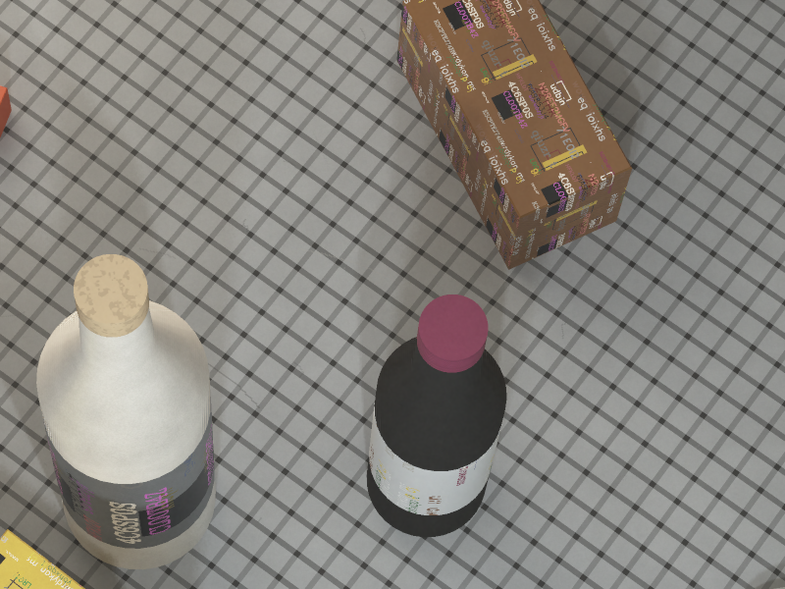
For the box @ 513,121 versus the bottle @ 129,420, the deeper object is the box.
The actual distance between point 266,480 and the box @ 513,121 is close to 0.7 feet.
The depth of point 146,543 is 4.8 feet.
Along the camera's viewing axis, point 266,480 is 5.0 feet out.
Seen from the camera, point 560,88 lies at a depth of 5.0 feet.
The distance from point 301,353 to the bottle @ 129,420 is 0.8 feet.
